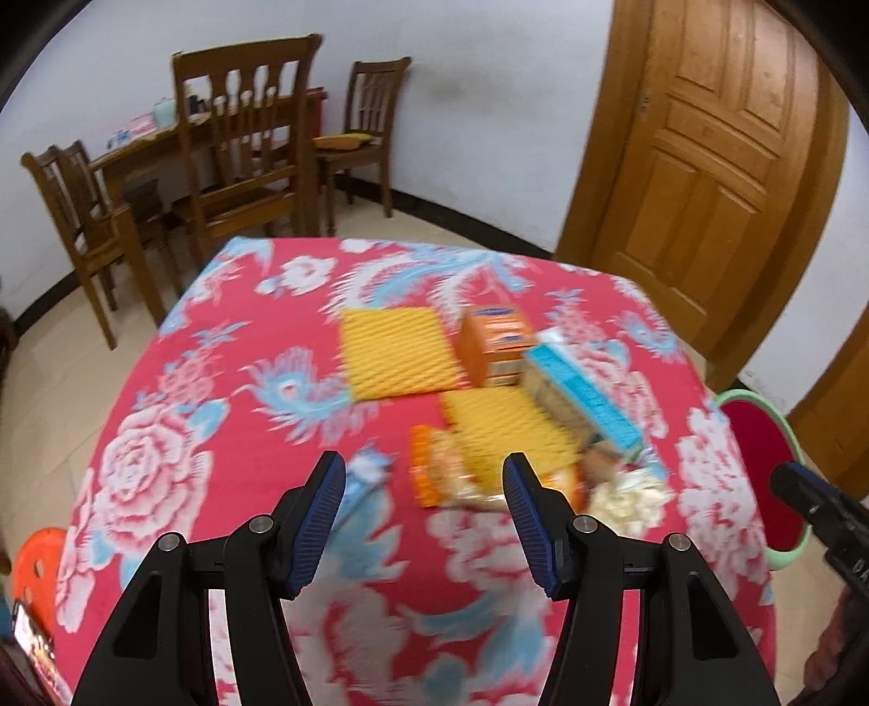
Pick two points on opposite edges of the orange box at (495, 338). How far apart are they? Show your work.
Real span: about 5.7 cm
Edge pixels: (493, 304), (498, 384)
Span in pixels = sqrt((498 - 493)^2 + (384 - 304)^2) = 80 px
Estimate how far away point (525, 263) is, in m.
0.383
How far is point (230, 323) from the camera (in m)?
0.264
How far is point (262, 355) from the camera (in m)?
0.244
